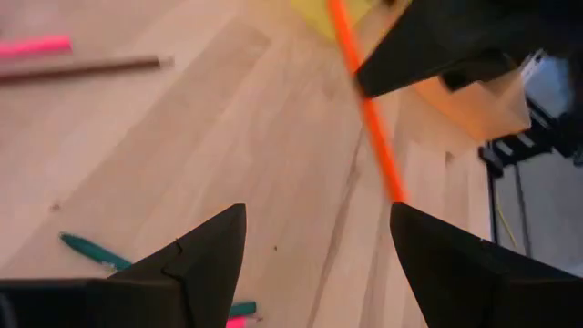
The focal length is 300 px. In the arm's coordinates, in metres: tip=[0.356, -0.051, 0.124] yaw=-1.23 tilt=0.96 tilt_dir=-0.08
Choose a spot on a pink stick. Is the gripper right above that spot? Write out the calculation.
Pink stick: at (53, 44)
Where the gripper would land: (216, 269)
Offset right in the picture ≈ -0.141 m
Offset up in the picture ≈ 0.144 m
Picture right, in the arm's axes = (cos(yaw), sin(yaw)) = (cos(-1.23), sin(-1.23)) = (0.334, -0.942)
Picture up, in the arm's axes = (-sin(yaw), cos(yaw)) = (0.942, 0.334)
Move = offset right × picture right + offset up × picture up = -0.141 × (0.334, -0.942) + 0.144 × (0.942, 0.334) = (0.089, 0.181) m
New position = tip + move = (0.356, -0.051) + (0.089, 0.181) = (0.445, 0.130) m
Length of the move = √(0.089² + 0.181²) = 0.202 m
Lined up (within 0.02 m)? 0.202 ≥ 0.02, so no
